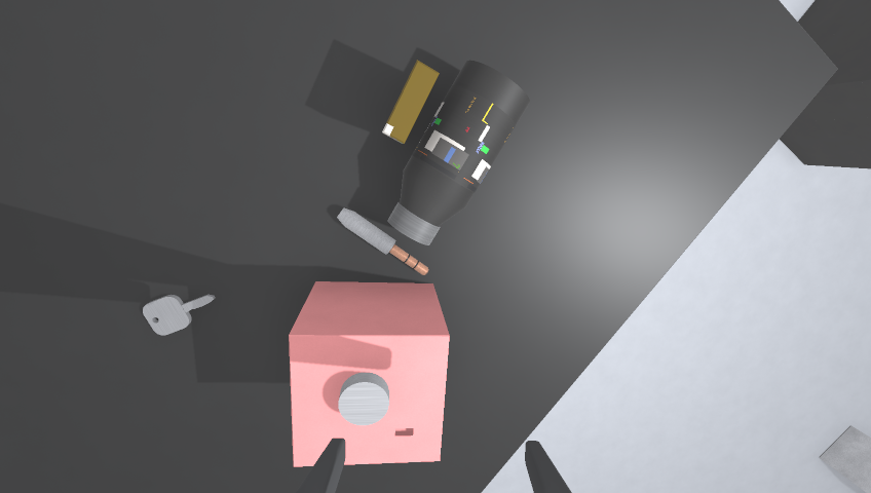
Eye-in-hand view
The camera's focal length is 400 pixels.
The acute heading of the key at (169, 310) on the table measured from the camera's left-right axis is 20°.
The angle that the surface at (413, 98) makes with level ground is 0°.
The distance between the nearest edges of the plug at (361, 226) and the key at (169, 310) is 9.8cm.
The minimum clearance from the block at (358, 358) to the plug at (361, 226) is 0.8cm.
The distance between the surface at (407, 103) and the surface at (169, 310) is 20.4cm.
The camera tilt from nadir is 16°.
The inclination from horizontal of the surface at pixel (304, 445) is 0°.
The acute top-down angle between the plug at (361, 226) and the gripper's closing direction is 37°.
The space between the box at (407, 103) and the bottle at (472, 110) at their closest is 0.8cm.
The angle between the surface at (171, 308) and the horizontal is 0°.
